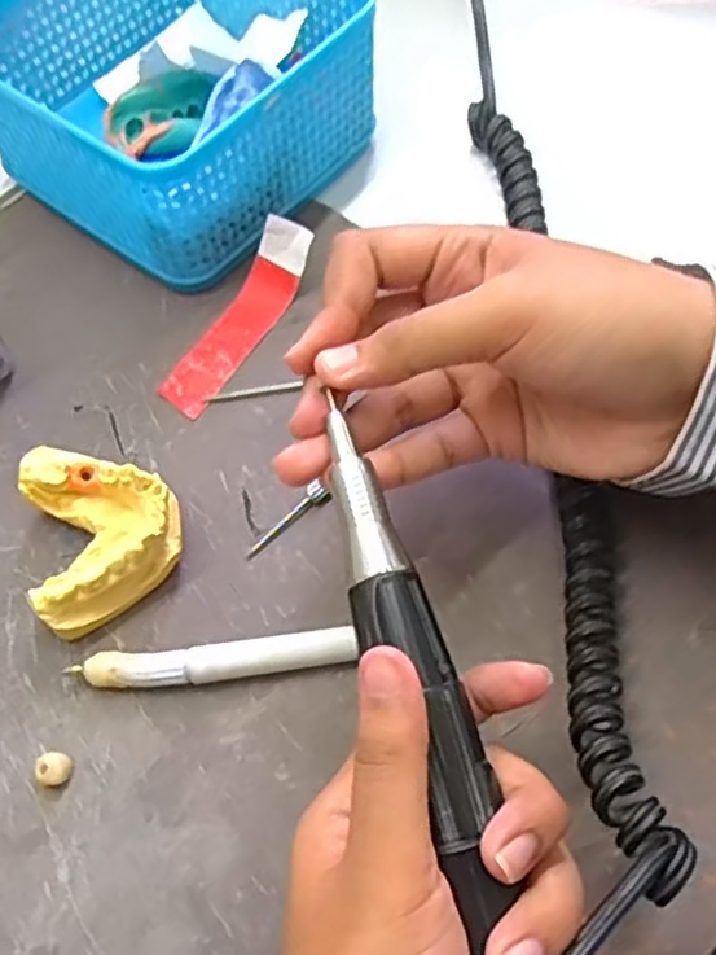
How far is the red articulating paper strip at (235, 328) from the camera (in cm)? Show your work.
Edge pixels: (303, 226), (182, 415)
True span: about 8.7 cm
Span in the image = sqrt((303 - 182)^2 + (415 - 226)^2) = 224 px
Focal length: about 850 px
Depth = focal length * true span / span in the image = 850 * 8.7 / 224 = 33.0 cm
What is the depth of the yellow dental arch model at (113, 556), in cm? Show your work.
Edge pixels: (70, 451), (70, 641)
True span: about 6.6 cm
Span in the image = 641 - 451 = 190 px
Depth = focal length * true span / span in the image = 850 * 6.6 / 190 = 29.5 cm
